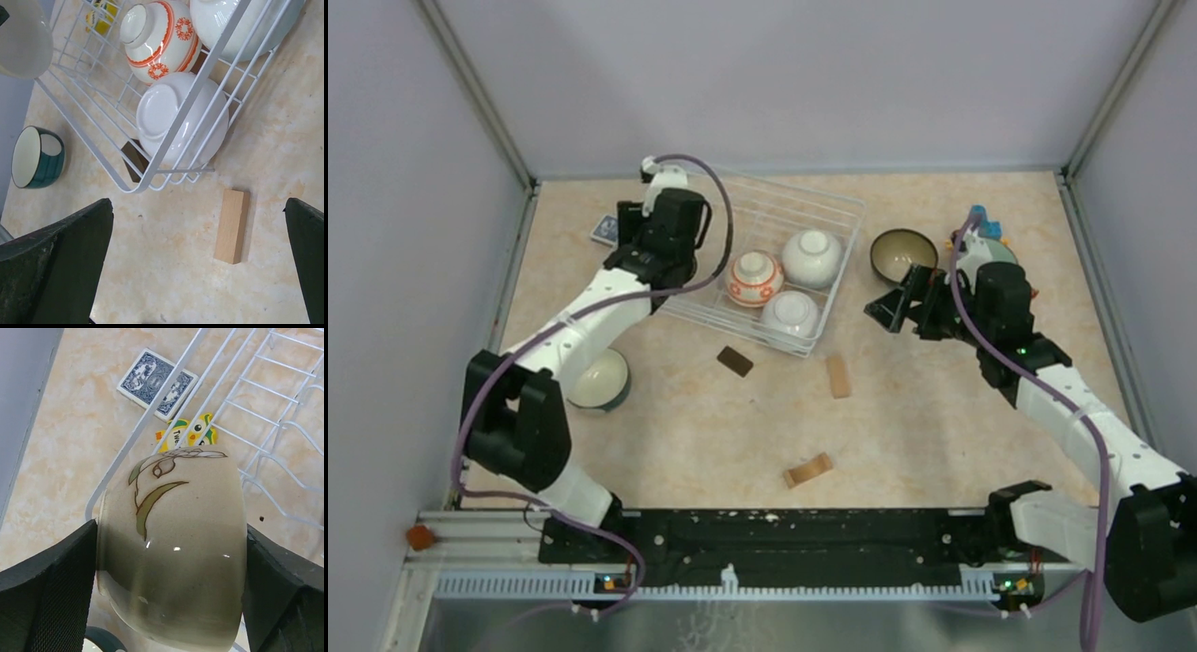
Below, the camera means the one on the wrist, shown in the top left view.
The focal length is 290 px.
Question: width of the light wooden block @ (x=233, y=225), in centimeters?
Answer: 2.8 cm

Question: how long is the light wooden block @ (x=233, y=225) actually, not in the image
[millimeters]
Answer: 75 mm

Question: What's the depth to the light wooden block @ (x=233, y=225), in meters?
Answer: 0.303 m

